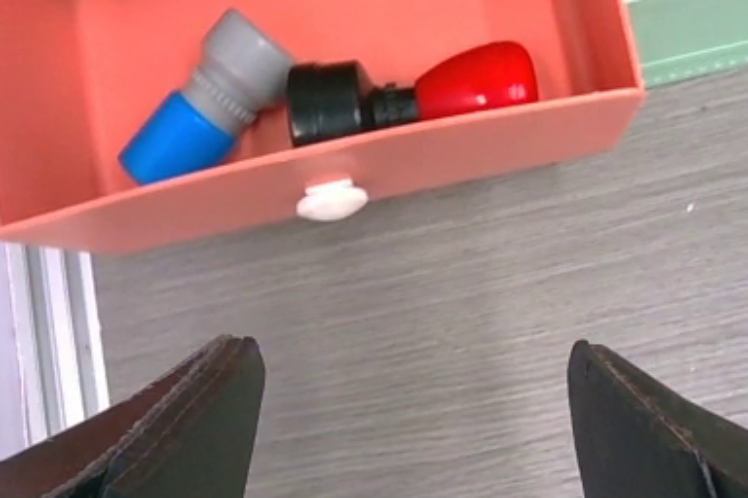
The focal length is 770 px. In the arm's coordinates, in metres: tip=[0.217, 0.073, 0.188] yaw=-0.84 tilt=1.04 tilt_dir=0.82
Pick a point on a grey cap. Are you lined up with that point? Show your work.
Grey cap: at (238, 78)
Spot straight below the gripper: (477, 371)
Error right in the picture ≈ -0.067 m
Error up in the picture ≈ 0.091 m
Picture right, in the arm's axes = (cos(yaw), sin(yaw)) = (cos(-0.84), sin(-0.84)) = (0.667, -0.745)
Picture up, in the arm's axes = (-sin(yaw), cos(yaw)) = (0.745, 0.667)
Move = error right · picture right + error up · picture up = -0.067 · (0.667, -0.745) + 0.091 · (0.745, 0.667) = (0.023, 0.111) m
Target = tip + move = (0.217, 0.073) + (0.023, 0.111) = (0.240, 0.184) m
Length of the move = √(0.023² + 0.111²) = 0.113 m
Lined up (within 0.02 m)? 0.113 ≥ 0.02, so no
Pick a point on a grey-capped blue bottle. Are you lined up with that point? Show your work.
Grey-capped blue bottle: at (195, 127)
Spot straight below the gripper: (477, 371)
Error right in the picture ≈ -0.082 m
Error up in the picture ≈ 0.076 m
Picture right, in the arm's axes = (cos(yaw), sin(yaw)) = (cos(-0.84), sin(-0.84)) = (0.667, -0.745)
Picture up, in the arm's axes = (-sin(yaw), cos(yaw)) = (0.745, 0.667)
Move = error right · picture right + error up · picture up = -0.082 · (0.667, -0.745) + 0.076 · (0.745, 0.667) = (0.002, 0.112) m
Target = tip + move = (0.217, 0.073) + (0.002, 0.112) = (0.219, 0.185) m
Length of the move = √(0.002² + 0.112²) = 0.112 m
Lined up (within 0.02 m)? 0.112 ≥ 0.02, so no
